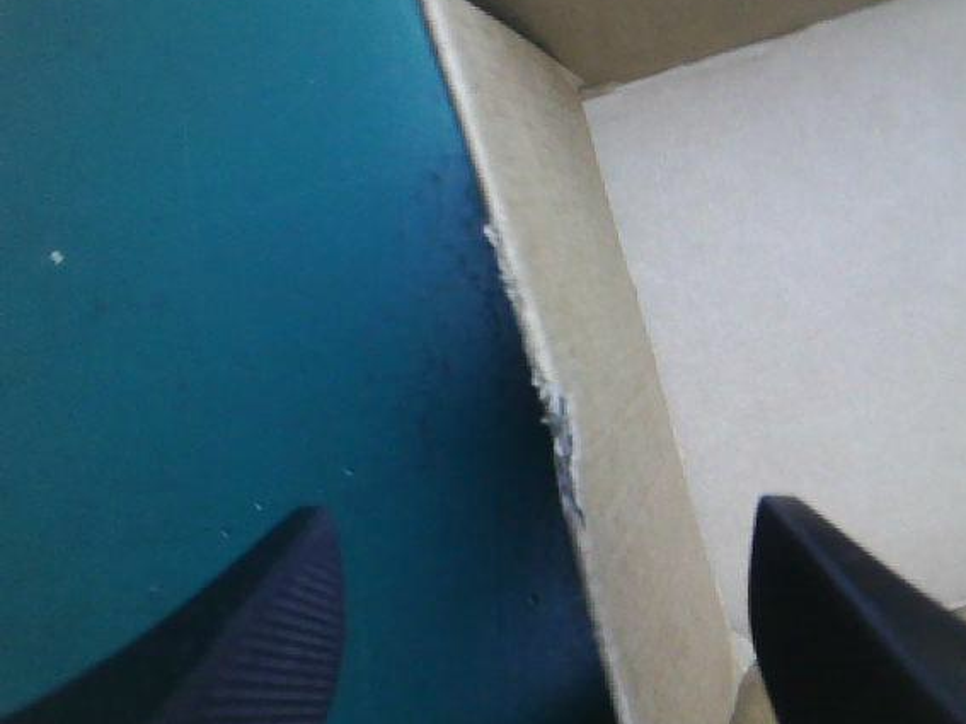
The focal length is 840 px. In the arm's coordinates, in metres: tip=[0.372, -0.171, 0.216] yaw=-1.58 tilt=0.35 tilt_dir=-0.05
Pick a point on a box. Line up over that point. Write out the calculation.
Box: at (789, 200)
Going straight down, the gripper lands at: (537, 437)
Error right in the picture ~ 0.079 m
Error up in the picture ~ 0.071 m
Picture right, in the arm's axes = (cos(yaw), sin(yaw)) = (cos(-1.58), sin(-1.58)) = (-0.009, -1.000)
Picture up, in the arm's axes = (-sin(yaw), cos(yaw)) = (1.000, -0.009)
Move = error right * picture right + error up * picture up = 0.079 * (-0.009, -1.000) + 0.071 * (1.000, -0.009) = (0.070, -0.080) m
New position = tip + move = (0.372, -0.171) + (0.070, -0.080) = (0.442, -0.251) m
Distance to move = sqrt(0.070**2 + (-0.080)**2) = 0.106 m
Lined up to begin with (within 0.02 m)? 0.106 >= 0.02, so no
